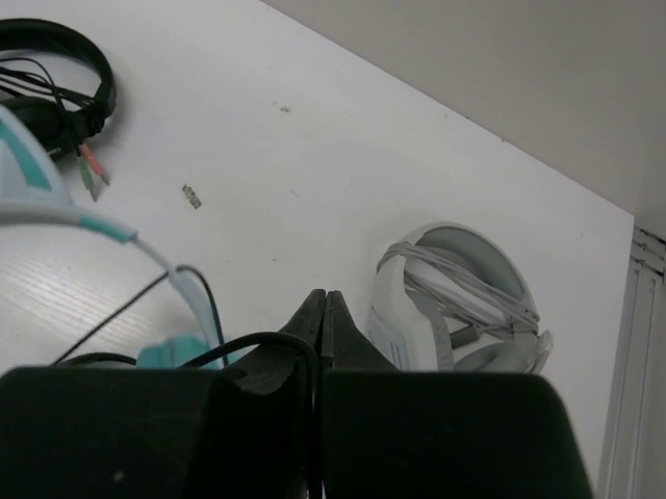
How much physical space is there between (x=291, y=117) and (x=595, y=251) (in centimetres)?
45.9

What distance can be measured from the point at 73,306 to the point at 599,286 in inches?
24.83

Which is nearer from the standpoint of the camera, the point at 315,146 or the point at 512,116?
the point at 315,146

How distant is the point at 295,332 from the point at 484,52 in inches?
20.28

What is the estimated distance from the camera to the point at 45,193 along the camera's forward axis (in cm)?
18.7

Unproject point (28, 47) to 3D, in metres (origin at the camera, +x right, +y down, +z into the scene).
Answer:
(-0.350, -0.222, 0.451)

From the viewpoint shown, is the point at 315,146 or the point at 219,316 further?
the point at 315,146

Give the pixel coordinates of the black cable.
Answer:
[265,341]

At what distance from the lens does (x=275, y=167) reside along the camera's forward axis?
0.487m

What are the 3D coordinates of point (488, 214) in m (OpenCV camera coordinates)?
(0.195, -0.043, 0.544)

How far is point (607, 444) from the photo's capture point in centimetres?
48.1

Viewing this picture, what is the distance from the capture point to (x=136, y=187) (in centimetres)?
43.7

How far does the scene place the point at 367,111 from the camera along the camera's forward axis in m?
0.551

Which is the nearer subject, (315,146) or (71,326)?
(71,326)

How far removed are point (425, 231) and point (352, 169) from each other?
13.5 centimetres

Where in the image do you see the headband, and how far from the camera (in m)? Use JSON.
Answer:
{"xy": [73, 216], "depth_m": 0.189}

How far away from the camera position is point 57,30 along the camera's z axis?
17.26 inches

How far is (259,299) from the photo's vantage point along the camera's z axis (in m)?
0.430

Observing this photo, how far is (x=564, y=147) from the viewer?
1.861 ft
